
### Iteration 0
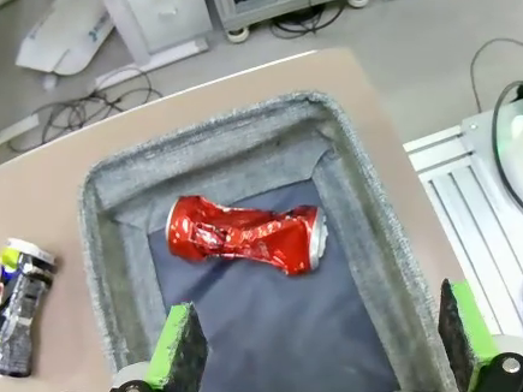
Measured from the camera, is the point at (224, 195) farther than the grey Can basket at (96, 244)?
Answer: yes
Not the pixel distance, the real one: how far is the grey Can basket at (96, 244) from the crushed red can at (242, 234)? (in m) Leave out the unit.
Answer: 0.116

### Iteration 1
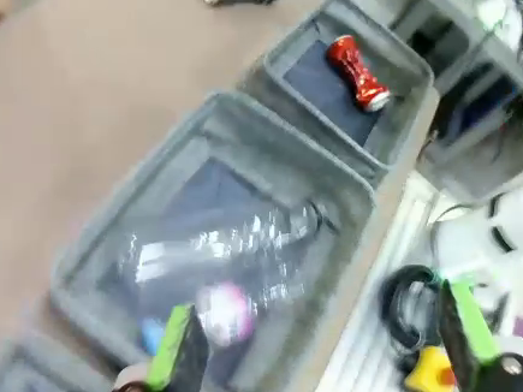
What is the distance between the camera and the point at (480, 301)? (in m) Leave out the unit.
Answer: 0.755

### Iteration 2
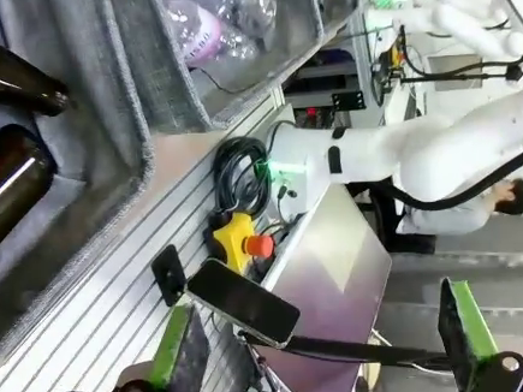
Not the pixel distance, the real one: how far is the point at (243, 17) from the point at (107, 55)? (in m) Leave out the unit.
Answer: 0.301
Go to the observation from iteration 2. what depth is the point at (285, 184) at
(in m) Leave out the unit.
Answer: 0.912
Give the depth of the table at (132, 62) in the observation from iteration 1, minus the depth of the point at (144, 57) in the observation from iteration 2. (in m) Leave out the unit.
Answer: 0.238
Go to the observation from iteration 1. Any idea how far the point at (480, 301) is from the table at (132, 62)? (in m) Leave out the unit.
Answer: 0.737
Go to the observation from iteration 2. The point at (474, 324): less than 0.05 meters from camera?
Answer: no
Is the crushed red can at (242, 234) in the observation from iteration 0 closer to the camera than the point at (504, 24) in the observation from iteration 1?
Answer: yes
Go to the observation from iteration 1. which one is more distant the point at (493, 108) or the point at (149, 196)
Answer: point at (493, 108)
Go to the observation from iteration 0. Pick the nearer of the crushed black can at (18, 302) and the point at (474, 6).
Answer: crushed black can at (18, 302)
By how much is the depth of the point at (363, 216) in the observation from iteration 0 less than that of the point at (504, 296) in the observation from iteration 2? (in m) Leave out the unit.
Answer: 2.625
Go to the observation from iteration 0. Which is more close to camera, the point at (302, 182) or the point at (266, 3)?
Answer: point at (302, 182)
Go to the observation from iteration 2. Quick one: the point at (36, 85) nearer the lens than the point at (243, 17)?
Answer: yes
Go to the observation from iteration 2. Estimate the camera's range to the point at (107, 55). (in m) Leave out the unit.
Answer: 0.276
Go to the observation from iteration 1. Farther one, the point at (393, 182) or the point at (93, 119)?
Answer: point at (393, 182)
